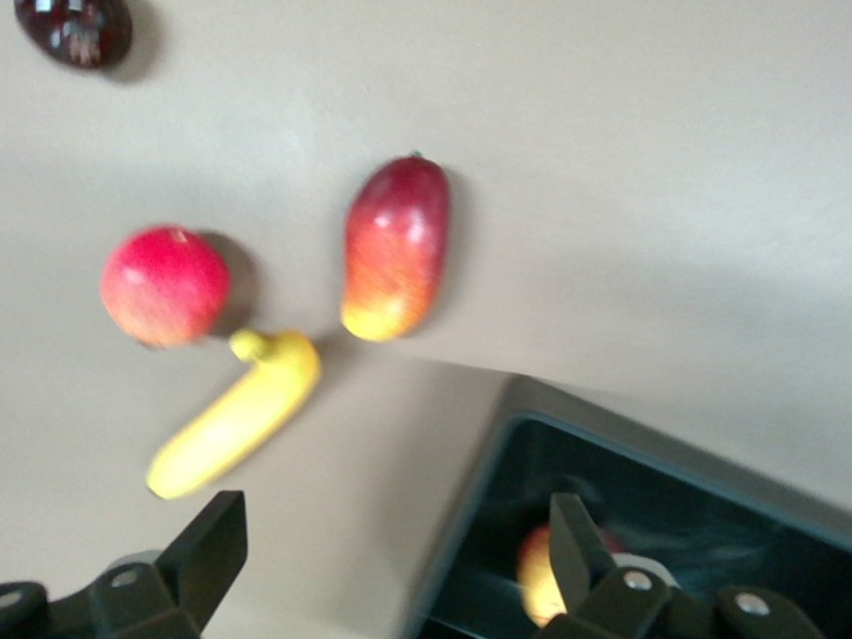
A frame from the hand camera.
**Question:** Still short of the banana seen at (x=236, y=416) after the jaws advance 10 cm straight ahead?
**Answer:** yes

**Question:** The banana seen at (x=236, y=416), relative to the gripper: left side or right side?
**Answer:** The answer is left.

